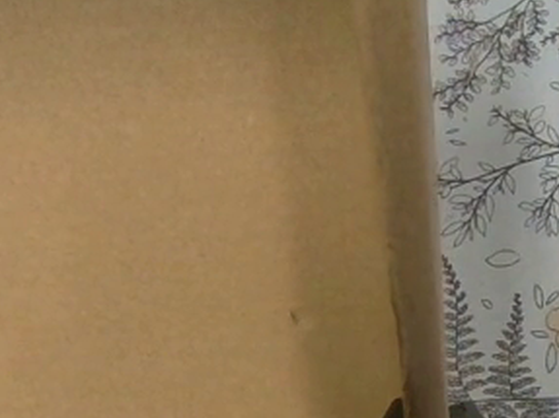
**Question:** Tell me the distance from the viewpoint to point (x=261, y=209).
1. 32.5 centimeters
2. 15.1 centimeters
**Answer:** 2. 15.1 centimeters

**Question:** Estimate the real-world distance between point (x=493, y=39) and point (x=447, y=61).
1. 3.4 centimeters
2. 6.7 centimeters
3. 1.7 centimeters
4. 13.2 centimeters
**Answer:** 3. 1.7 centimeters

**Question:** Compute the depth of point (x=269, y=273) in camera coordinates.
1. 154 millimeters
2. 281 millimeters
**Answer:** 1. 154 millimeters

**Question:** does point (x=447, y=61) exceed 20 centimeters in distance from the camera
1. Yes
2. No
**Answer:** 1. Yes

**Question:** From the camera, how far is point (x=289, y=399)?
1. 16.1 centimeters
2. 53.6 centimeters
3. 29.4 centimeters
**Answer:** 1. 16.1 centimeters

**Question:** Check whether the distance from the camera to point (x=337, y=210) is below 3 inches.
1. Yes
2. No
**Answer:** 2. No

